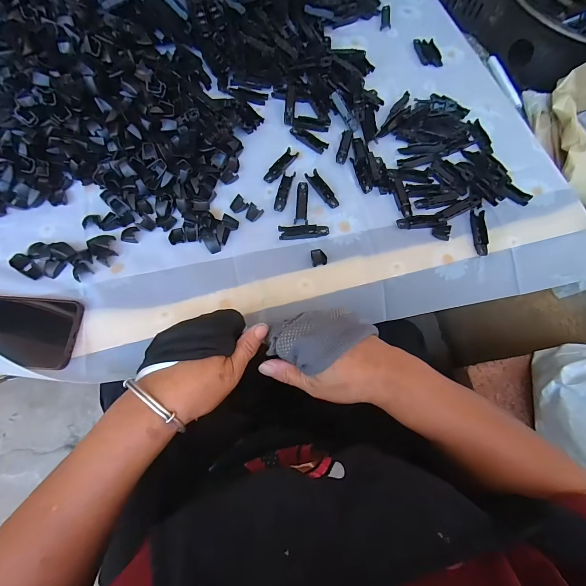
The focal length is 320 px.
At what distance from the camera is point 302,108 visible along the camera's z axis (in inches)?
19.14

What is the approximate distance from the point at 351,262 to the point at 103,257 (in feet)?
1.013

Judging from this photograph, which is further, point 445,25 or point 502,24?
point 502,24

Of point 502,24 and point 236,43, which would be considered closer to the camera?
point 236,43

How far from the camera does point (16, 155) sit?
0.412 meters

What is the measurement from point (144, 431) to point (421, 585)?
0.203 meters

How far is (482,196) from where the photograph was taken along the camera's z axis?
43.1 cm

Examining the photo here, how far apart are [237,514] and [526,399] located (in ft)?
1.615

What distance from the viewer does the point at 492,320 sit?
2.370 feet

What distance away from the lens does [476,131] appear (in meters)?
0.483

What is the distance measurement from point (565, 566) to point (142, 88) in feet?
2.010

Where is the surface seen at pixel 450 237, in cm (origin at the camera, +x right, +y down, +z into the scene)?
(20.7, -7.4, 42.0)

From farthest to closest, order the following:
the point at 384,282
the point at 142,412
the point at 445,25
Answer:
1. the point at 445,25
2. the point at 384,282
3. the point at 142,412

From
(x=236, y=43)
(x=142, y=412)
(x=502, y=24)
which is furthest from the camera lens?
(x=502, y=24)

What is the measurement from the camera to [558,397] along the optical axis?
433mm

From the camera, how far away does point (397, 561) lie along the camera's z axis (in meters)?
0.184

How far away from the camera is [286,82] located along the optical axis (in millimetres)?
484

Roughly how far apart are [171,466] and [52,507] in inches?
6.90

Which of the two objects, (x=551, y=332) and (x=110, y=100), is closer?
(x=110, y=100)

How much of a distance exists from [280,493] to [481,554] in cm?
12.6

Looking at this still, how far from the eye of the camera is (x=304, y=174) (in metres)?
0.444

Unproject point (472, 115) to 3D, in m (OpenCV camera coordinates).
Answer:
(0.281, -0.277, 0.497)

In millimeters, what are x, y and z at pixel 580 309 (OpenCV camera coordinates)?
(482, 28, 532)
